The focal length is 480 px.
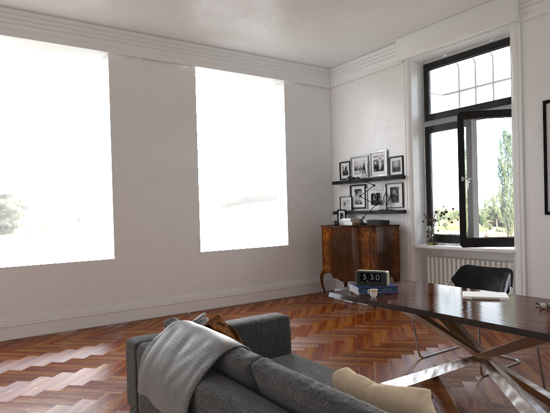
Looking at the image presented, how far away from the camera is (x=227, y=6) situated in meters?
5.85

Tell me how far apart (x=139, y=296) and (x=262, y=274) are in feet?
6.75

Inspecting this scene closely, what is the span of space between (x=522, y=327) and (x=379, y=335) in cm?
284

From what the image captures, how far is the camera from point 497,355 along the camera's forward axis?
10.9 feet

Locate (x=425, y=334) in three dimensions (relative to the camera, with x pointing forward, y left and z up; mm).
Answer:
(5491, -1731, -1351)

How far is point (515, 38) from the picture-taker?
577cm

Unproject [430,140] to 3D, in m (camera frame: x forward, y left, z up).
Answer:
(7.20, -2.35, 1.15)

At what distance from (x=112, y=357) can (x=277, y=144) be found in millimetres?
4644

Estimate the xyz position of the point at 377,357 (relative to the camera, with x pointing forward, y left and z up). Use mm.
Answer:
(4689, -1013, -1381)

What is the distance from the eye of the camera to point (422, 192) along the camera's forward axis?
728 cm

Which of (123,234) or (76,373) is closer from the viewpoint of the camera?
(76,373)

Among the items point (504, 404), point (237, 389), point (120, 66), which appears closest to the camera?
point (237, 389)

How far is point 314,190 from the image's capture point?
8.43 m

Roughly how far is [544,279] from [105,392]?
16.1 ft

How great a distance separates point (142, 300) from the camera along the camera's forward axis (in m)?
6.67

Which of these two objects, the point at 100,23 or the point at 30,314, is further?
the point at 100,23

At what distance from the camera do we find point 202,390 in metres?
2.26

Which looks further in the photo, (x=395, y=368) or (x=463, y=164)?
(x=463, y=164)

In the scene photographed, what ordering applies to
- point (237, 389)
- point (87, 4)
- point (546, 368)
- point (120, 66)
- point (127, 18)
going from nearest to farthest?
point (237, 389) < point (546, 368) < point (87, 4) < point (127, 18) < point (120, 66)

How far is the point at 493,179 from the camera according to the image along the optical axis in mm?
6106

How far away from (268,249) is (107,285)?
104 inches

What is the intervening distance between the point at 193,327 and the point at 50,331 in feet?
13.3

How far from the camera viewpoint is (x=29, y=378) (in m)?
4.34
